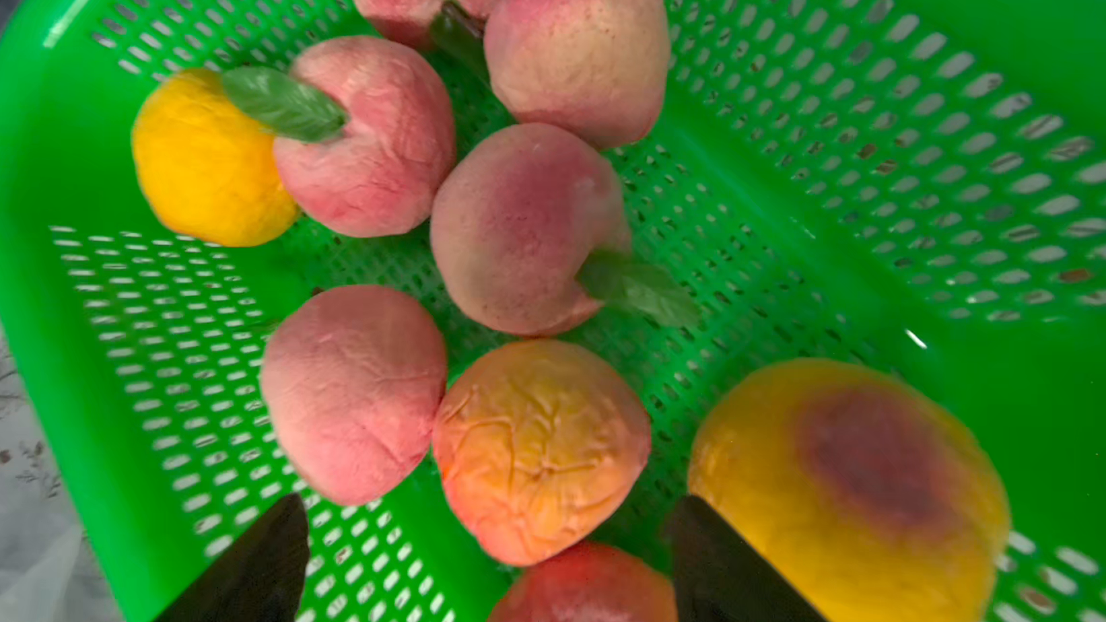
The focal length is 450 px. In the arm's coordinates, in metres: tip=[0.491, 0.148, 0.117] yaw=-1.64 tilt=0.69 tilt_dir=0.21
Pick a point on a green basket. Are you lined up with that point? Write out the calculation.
Green basket: at (916, 42)
Where the gripper would land if lowered vertically: (521, 483)
Gap right in the picture ≈ 0.106 m
Gap up in the picture ≈ 0.107 m
Picture right, in the arm's axes = (cos(yaw), sin(yaw)) = (cos(-1.64), sin(-1.64)) = (-0.069, -0.998)
Picture up, in the arm's axes = (-sin(yaw), cos(yaw)) = (0.998, -0.069)
Move = gap right * picture right + gap up * picture up = 0.106 * (-0.069, -0.998) + 0.107 * (0.998, -0.069) = (0.099, -0.113) m
New position = tip + move = (0.491, 0.148) + (0.099, -0.113) = (0.590, 0.035) m
Length of the move = sqrt(0.099^2 + (-0.113)^2) = 0.150 m
Lined up (within 0.02 m)? 0.150 >= 0.02, so no
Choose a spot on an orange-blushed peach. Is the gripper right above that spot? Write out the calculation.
Orange-blushed peach: at (539, 448)
Where the gripper would land if lowered vertically: (521, 483)
Gap right in the picture ≈ 0.004 m
Gap up in the picture ≈ 0.008 m
Picture right, in the arm's axes = (cos(yaw), sin(yaw)) = (cos(-1.64), sin(-1.64)) = (-0.069, -0.998)
Picture up, in the arm's axes = (-sin(yaw), cos(yaw)) = (0.998, -0.069)
Move = gap right * picture right + gap up * picture up = 0.004 * (-0.069, -0.998) + 0.008 * (0.998, -0.069) = (0.008, -0.005) m
New position = tip + move = (0.491, 0.148) + (0.008, -0.005) = (0.499, 0.143) m
Length of the move = sqrt(0.008^2 + (-0.005)^2) = 0.009 m
Lined up (within 0.02 m)? 0.009 < 0.02, so yes
